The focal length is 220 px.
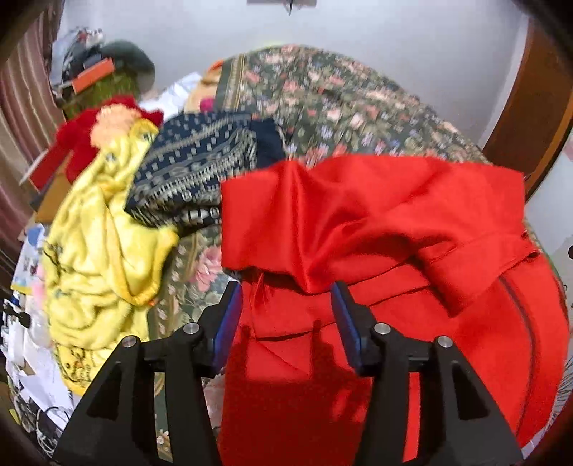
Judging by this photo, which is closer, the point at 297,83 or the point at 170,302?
the point at 170,302

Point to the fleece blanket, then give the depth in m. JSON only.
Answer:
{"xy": [104, 229], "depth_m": 0.231}

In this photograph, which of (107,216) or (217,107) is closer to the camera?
(107,216)

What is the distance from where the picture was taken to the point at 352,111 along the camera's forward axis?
336 millimetres

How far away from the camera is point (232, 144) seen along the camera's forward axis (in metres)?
0.325

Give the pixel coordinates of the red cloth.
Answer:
(358, 222)

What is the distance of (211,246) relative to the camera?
0.838 ft

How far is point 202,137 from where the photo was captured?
1.058 feet

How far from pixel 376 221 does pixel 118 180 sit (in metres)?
0.394

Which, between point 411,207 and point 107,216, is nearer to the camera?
point 411,207

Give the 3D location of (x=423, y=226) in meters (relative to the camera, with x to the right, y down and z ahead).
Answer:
(0.115, -0.004, 0.162)

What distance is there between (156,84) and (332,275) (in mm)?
1813

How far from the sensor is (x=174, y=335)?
6.7 cm

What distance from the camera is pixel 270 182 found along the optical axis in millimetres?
249

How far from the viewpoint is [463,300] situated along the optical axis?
142 mm

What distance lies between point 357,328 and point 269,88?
60.6cm

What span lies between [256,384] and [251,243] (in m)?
0.129

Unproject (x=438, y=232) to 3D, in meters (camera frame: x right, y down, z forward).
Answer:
(0.131, 0.001, 0.159)

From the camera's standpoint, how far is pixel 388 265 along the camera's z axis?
0.591 feet
